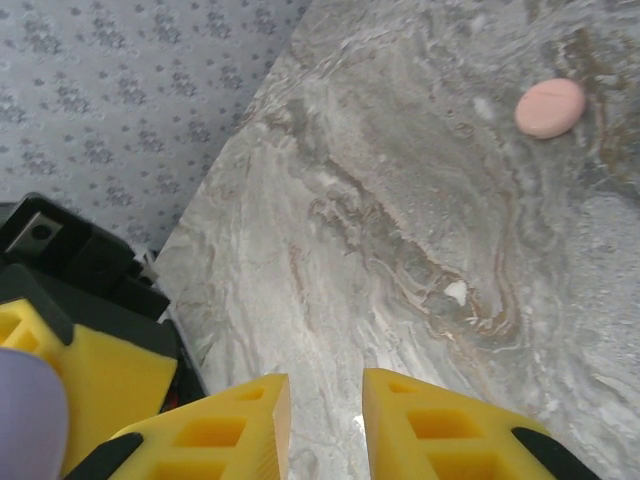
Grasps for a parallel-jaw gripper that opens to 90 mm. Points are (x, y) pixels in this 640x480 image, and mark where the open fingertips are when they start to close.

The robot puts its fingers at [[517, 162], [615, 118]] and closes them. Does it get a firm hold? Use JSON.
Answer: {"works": false, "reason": "slips"}

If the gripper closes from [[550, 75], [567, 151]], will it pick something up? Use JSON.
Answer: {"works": true}

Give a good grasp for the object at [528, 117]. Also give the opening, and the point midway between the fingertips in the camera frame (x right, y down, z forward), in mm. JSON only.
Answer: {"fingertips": [[507, 135], [600, 90]], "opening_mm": 71, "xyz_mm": [189, -103, 320]}

